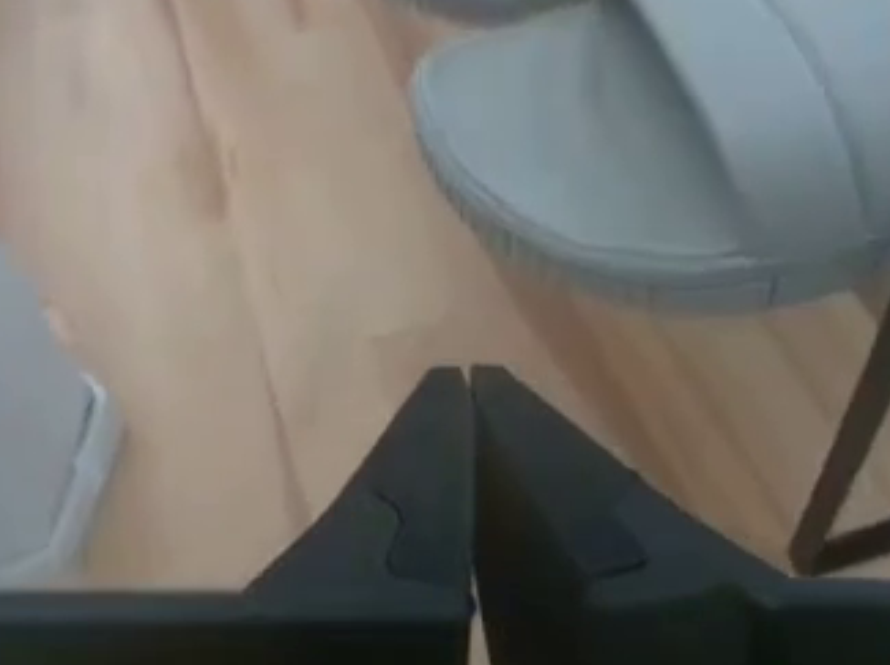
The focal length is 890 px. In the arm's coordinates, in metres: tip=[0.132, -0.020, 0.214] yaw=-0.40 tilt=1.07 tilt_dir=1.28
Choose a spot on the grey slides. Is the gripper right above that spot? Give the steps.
Grey slides: pixel (806, 6)
Where the gripper would land: below the picture
Error right in the picture: about 0.072 m
Error up in the picture: about 0.100 m
Picture right, in the arm's axes = (cos(yaw), sin(yaw)) = (cos(-0.40), sin(-0.40)) = (0.921, -0.389)
Picture up, in the arm's axes = (-sin(yaw), cos(yaw)) = (0.389, 0.921)
Move = error right * picture right + error up * picture up = 0.072 * (0.921, -0.389) + 0.100 * (0.389, 0.921) = (0.105, 0.064) m
Goal = tip + move = (0.132, -0.020) + (0.105, 0.064) = (0.237, 0.044) m
Length of the move = sqrt(0.105^2 + 0.064^2) = 0.123 m
Lined up (within 0.02 m)? 0.123 >= 0.02, so no
